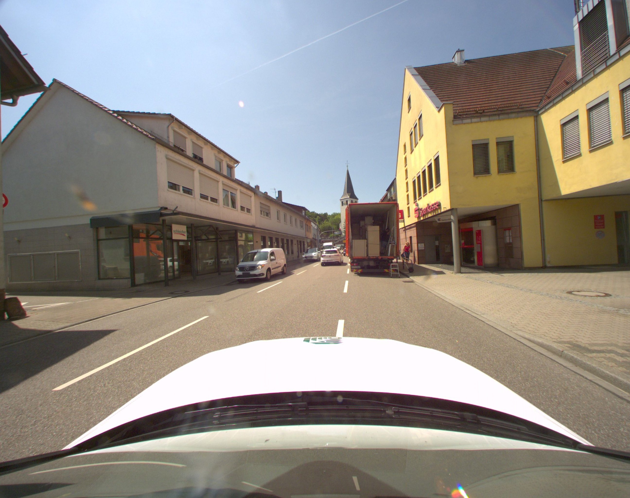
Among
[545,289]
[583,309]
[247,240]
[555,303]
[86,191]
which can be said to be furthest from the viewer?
[247,240]

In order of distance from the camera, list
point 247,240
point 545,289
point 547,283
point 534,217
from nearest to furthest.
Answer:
1. point 545,289
2. point 547,283
3. point 534,217
4. point 247,240

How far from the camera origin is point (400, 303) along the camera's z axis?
6.42 metres

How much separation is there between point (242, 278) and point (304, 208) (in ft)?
101

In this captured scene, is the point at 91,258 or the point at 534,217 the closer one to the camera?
the point at 534,217

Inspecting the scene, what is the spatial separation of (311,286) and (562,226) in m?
11.6

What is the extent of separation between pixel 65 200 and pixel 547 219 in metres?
23.5

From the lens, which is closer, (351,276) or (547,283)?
(547,283)

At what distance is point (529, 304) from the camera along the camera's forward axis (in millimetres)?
5559

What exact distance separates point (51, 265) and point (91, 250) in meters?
2.80

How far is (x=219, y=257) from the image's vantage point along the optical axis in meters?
18.7

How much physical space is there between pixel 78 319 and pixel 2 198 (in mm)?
3859

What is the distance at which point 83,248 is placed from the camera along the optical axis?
11986mm

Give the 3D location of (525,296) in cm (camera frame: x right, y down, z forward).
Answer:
(547, 129, 626)

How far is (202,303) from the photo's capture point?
24.2 feet

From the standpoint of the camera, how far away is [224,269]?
1860cm

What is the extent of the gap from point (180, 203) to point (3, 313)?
7.51 m

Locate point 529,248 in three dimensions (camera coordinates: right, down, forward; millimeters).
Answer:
(9632, 34, 10788)

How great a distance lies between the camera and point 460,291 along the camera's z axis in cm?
746

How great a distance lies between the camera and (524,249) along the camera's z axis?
10756mm

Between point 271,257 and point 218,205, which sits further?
point 218,205

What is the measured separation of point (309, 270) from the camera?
17.3 meters

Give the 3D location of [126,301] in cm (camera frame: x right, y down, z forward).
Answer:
(-692, 189, 844)
